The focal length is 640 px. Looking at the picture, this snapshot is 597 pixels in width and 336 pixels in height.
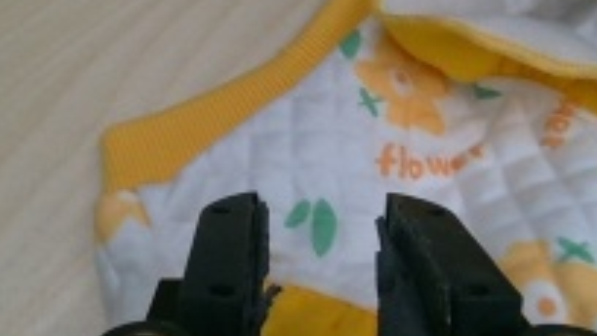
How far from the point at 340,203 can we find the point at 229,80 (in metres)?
0.063

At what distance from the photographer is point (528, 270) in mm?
129

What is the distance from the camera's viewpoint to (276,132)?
160 mm

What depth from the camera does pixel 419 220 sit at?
0.097m

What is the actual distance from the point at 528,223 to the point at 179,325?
0.090m

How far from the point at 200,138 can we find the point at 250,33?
5.2cm

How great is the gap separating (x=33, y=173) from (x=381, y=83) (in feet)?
0.323

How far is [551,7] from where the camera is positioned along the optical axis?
7.85 inches

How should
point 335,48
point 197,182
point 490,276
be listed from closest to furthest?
1. point 490,276
2. point 197,182
3. point 335,48

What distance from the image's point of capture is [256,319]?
0.265 feet

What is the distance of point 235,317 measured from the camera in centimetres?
7.4

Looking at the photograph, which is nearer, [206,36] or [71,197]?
[71,197]

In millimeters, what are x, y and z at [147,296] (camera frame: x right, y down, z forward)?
(-34, 29, 141)

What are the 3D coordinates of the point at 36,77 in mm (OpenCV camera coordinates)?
(-79, -27, 190)

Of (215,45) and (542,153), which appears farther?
(215,45)

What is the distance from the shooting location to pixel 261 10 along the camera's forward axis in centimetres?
20.8

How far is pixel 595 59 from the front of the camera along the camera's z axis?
153mm

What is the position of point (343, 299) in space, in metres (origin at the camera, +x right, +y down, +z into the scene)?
(0.010, 0.029, 0.137)

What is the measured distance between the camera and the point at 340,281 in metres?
0.140

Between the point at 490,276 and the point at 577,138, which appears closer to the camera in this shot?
the point at 490,276

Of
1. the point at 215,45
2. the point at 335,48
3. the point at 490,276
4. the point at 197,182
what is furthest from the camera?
the point at 215,45

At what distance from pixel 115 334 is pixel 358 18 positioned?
0.142m

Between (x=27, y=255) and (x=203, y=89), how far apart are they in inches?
2.74
